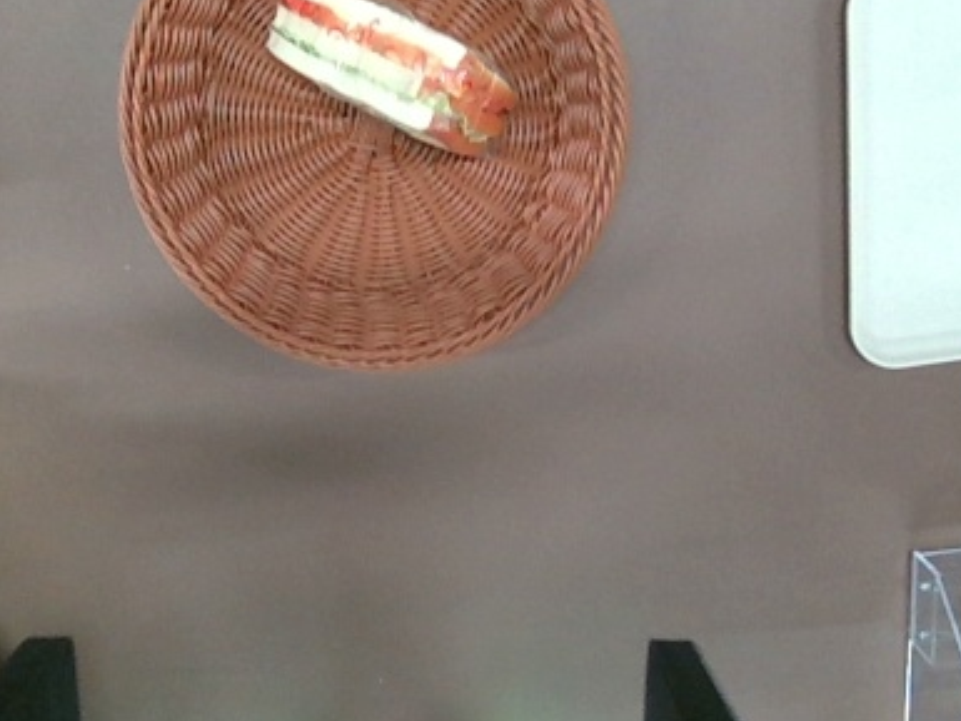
Estimate the straight-line distance from the gripper tips to the sandwich.
[a] 805 mm [b] 378 mm
Answer: [b] 378 mm
